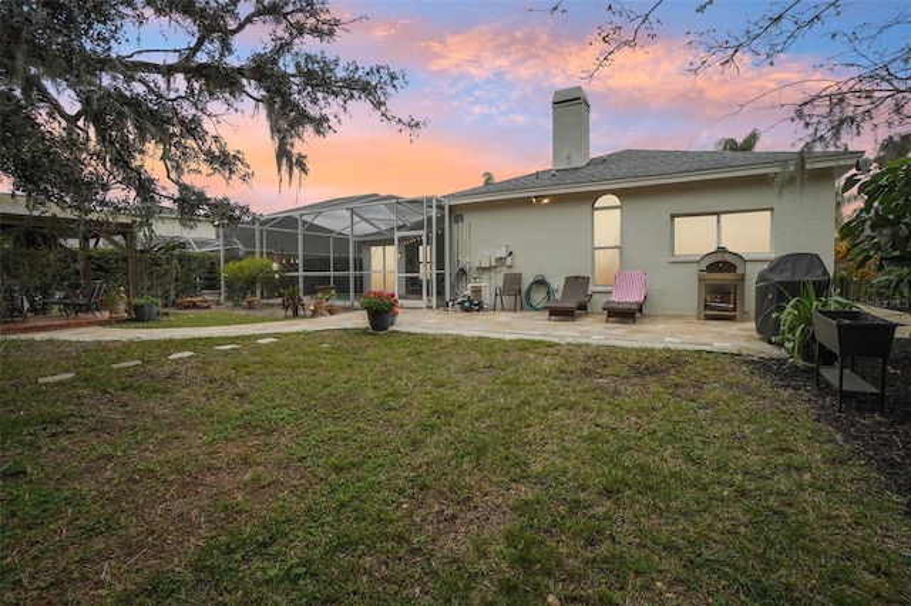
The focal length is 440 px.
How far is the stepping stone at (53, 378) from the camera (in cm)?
453.5
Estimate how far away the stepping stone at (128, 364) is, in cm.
508.6
